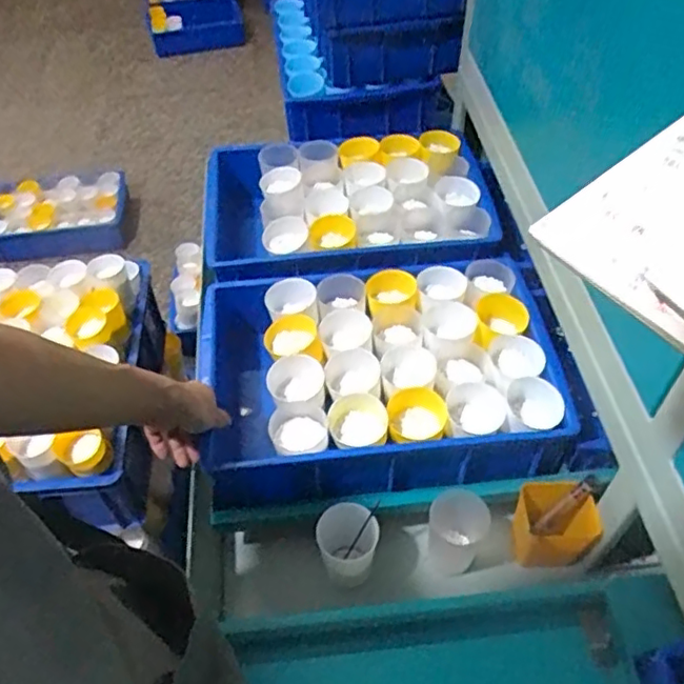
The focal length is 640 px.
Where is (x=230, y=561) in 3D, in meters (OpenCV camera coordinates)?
(-0.127, 0.251, 0.730)

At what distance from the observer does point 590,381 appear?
659mm

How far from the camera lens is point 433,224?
2.878 feet

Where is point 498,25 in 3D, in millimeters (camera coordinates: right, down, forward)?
(188, -381, 770)

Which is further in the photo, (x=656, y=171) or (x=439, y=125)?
(x=439, y=125)

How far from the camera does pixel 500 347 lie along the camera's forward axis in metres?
0.763

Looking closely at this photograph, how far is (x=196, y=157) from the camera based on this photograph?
2.051 m

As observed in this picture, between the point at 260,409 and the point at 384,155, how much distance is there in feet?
1.383

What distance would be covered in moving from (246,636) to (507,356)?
420mm

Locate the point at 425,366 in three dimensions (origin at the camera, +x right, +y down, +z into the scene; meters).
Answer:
(0.096, 0.028, 0.730)

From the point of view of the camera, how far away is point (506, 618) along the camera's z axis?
0.633 metres

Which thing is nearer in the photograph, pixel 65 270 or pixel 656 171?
pixel 656 171

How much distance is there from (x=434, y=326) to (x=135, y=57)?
6.798 ft

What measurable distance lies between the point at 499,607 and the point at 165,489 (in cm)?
70.2

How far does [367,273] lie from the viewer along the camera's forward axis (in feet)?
2.646

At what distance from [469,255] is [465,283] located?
6.0 centimetres

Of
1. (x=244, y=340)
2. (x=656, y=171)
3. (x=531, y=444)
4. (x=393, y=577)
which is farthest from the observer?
(x=244, y=340)

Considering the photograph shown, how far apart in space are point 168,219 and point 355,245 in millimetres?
1170

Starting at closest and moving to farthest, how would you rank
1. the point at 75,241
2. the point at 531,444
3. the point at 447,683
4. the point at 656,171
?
the point at 656,171 → the point at 447,683 → the point at 531,444 → the point at 75,241

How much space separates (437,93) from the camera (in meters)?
1.083

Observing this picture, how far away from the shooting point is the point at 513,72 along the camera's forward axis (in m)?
0.745

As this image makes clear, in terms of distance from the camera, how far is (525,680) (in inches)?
23.77

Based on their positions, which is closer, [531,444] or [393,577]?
[531,444]
